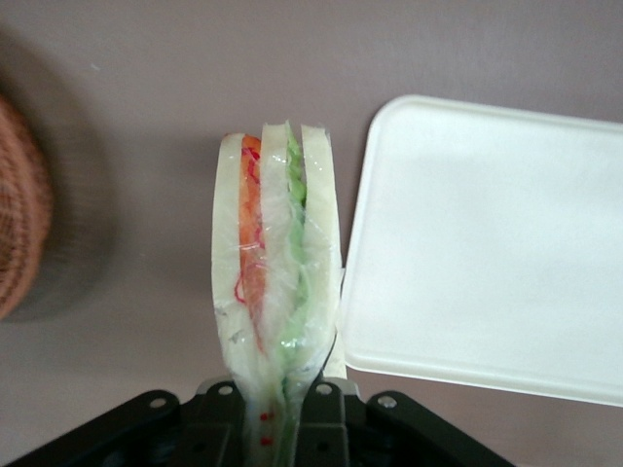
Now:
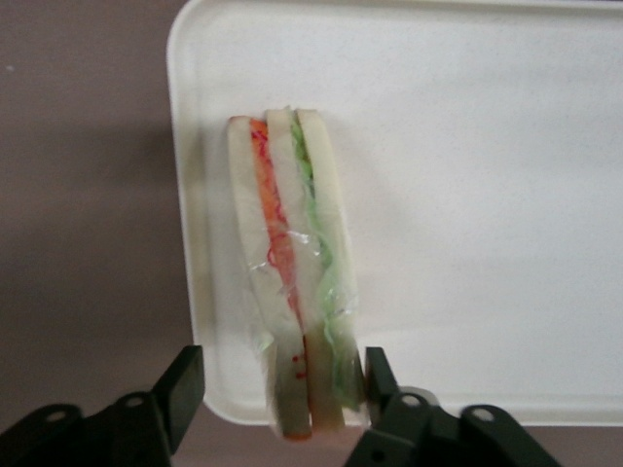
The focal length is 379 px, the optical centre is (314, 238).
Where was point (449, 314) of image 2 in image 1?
[509, 311]
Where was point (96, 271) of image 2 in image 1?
hidden
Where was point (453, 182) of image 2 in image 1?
[525, 223]
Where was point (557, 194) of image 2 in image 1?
[593, 238]
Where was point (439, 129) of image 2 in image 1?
[521, 190]
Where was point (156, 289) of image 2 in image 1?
hidden
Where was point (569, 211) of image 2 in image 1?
[601, 251]
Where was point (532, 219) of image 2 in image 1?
[575, 253]
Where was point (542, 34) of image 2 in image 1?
[594, 140]
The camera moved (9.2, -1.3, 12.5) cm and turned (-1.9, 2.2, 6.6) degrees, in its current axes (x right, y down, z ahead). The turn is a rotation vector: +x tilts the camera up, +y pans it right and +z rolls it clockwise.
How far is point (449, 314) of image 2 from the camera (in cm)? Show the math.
Same point in image 1: (509, 311)
Lens distortion: small
Without the rotation = (509, 311) rotated by (1.9, -2.2, -6.6) degrees = (496, 275)
Disparity in x = 496 - 449 = 47 px
Pixels from centre = 496 - 314 = 182 px
Depth = (focal length * move right - pixels from centre * move ahead) / disparity = (379 * 9.2 - 182 * 12.5) / 47 = (3486.8 - 2275) / 47 = 1211.8 / 47 = 25.8 cm
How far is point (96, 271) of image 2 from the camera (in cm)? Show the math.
Same point in image 1: hidden, so can't triangulate
Depth by eye: about 23.6 cm
